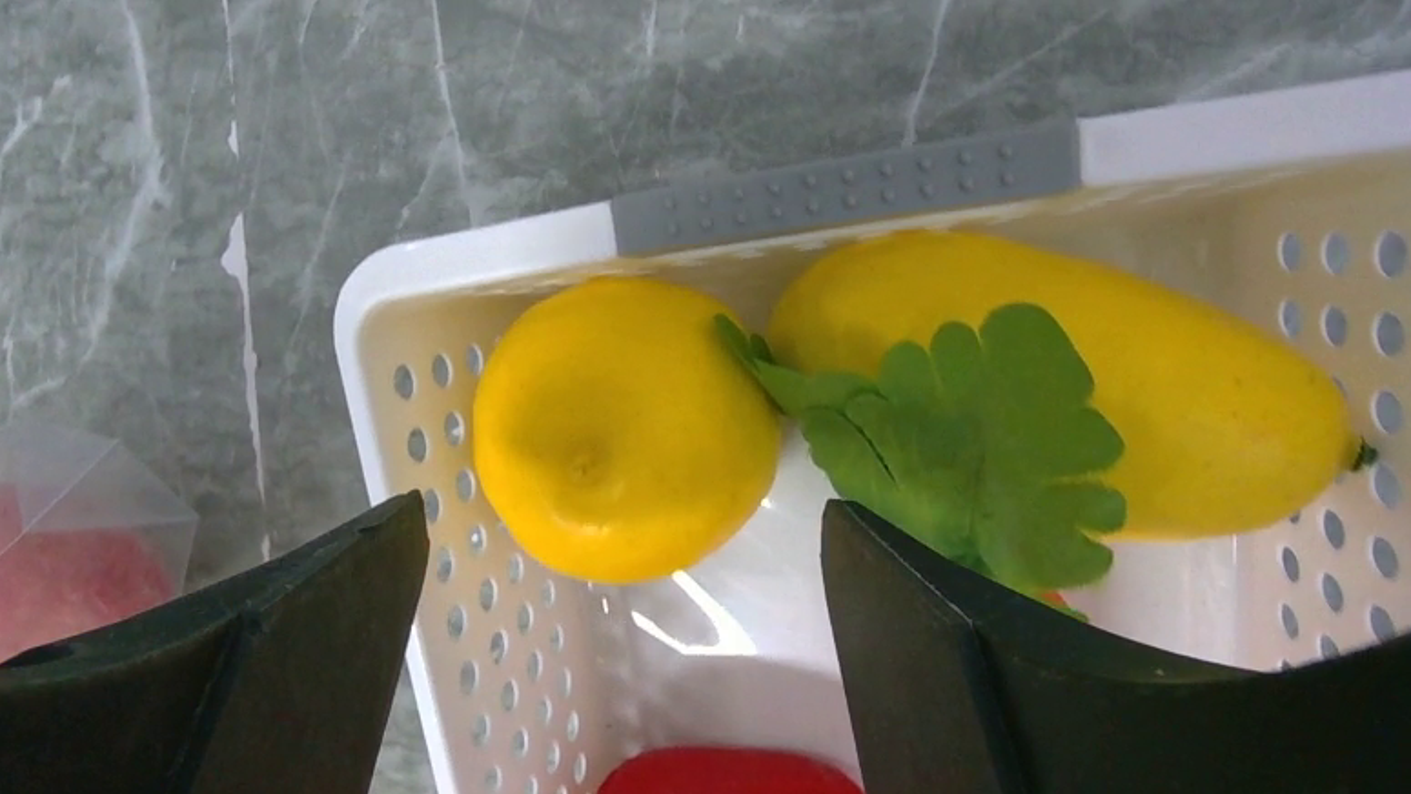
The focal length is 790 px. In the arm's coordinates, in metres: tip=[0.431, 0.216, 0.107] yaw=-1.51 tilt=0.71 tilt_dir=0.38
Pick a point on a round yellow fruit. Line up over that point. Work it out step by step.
Round yellow fruit: pixel (625, 428)
Going straight down, the gripper lands at: (656, 482)
Gap right in the picture ≈ -0.006 m
Gap up in the picture ≈ 0.011 m
Picture right, in the arm's axes = (cos(yaw), sin(yaw)) = (cos(-1.51), sin(-1.51)) = (0.061, -0.998)
Picture up, in the arm's axes = (-sin(yaw), cos(yaw)) = (0.998, 0.061)
Move = gap right * picture right + gap up * picture up = -0.006 * (0.061, -0.998) + 0.011 * (0.998, 0.061) = (0.011, 0.007) m
New position = tip + move = (0.431, 0.216) + (0.011, 0.007) = (0.442, 0.223) m
Distance to move = sqrt(0.011^2 + 0.007^2) = 0.013 m
Lined up before moving (within 0.02 m)? 0.013 < 0.02, so yes
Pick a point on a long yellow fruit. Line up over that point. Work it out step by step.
Long yellow fruit: pixel (1180, 392)
Going straight down, the gripper lands at: (656, 482)
Gap right in the picture ≈ 0.100 m
Gap up in the picture ≈ 0.022 m
Picture right, in the arm's axes = (cos(yaw), sin(yaw)) = (cos(-1.51), sin(-1.51)) = (0.061, -0.998)
Picture up, in the arm's axes = (-sin(yaw), cos(yaw)) = (0.998, 0.061)
Move = gap right * picture right + gap up * picture up = 0.100 * (0.061, -0.998) + 0.022 * (0.998, 0.061) = (0.028, -0.098) m
New position = tip + move = (0.431, 0.216) + (0.028, -0.098) = (0.459, 0.118) m
Distance to move = sqrt(0.028^2 + (-0.098)^2) = 0.102 m
Lined up before moving (within 0.02 m)? 0.102 >= 0.02, so no
